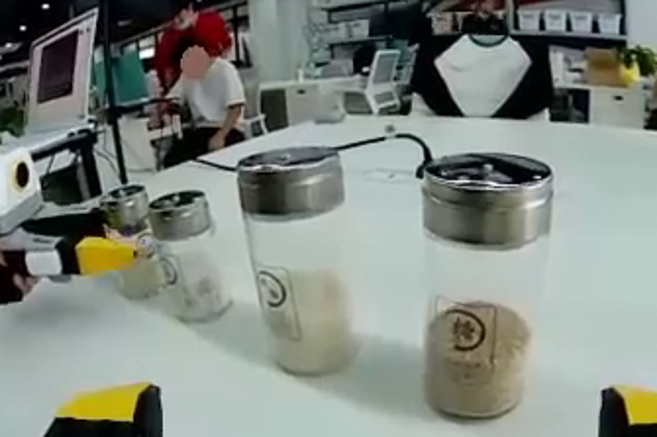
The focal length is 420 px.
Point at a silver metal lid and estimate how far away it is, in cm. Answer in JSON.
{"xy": [487, 198], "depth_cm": 14.2}
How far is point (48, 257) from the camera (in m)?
0.241
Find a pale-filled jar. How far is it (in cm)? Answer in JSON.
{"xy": [181, 222], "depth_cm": 24.9}
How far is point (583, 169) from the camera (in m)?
0.585
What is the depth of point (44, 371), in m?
0.204
